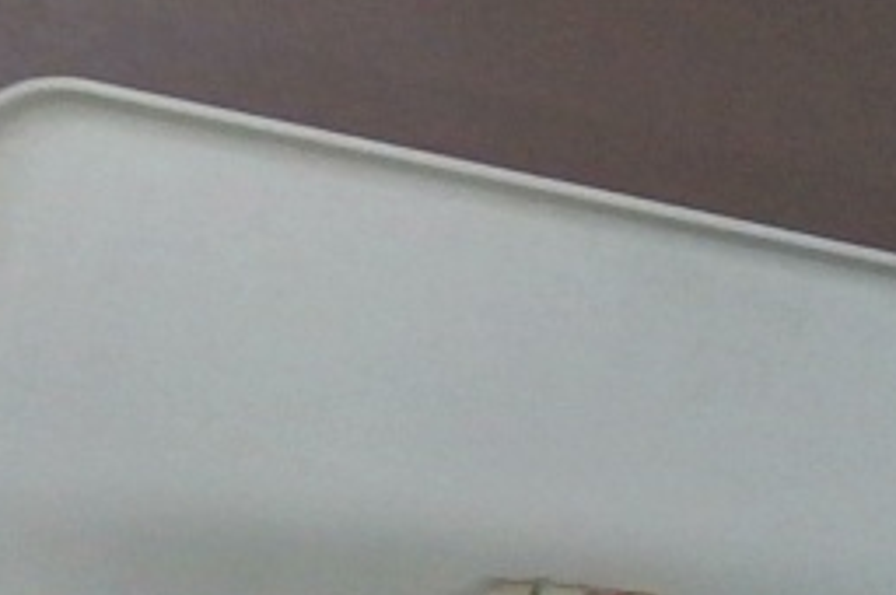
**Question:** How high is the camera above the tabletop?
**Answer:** 36 cm

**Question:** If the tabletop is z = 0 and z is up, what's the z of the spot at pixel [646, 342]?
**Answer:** 0 cm

